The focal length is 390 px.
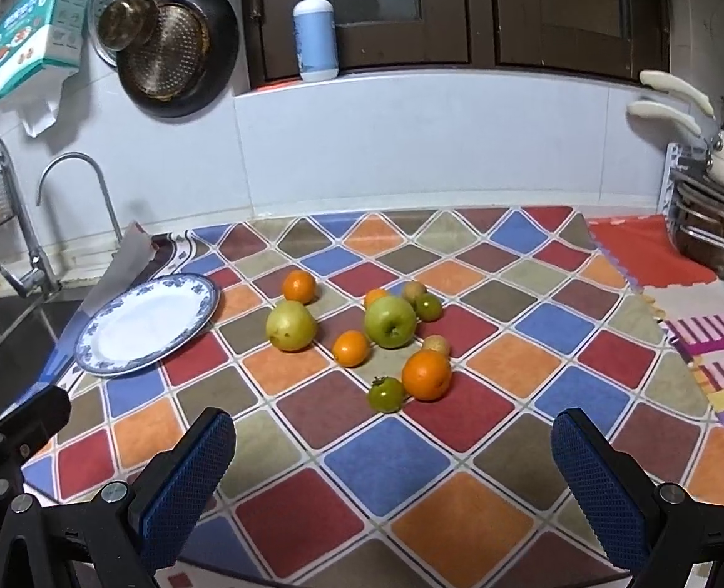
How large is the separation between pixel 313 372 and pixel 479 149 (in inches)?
16.13

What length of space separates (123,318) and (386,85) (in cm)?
49.6

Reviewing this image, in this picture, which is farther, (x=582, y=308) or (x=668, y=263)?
(x=668, y=263)

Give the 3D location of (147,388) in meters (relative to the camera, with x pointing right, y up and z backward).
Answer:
(-0.224, -0.097, -0.348)

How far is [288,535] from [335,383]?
148 mm

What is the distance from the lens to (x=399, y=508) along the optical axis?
226mm

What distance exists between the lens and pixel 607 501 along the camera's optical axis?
0.213 ft

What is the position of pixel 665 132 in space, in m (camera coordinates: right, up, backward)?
(0.516, 0.283, -0.468)

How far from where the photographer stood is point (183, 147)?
0.56m

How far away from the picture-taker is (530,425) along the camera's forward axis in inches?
10.54

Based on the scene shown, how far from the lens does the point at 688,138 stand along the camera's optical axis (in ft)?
1.51

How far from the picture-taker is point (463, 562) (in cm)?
18.5

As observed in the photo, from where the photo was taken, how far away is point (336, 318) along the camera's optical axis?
424mm

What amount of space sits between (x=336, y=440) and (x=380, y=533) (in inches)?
3.41

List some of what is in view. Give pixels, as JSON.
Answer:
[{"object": "tissue pack", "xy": [37, 34]}]

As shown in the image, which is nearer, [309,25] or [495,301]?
[495,301]

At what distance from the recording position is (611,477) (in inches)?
2.59

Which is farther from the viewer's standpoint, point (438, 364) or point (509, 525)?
point (438, 364)
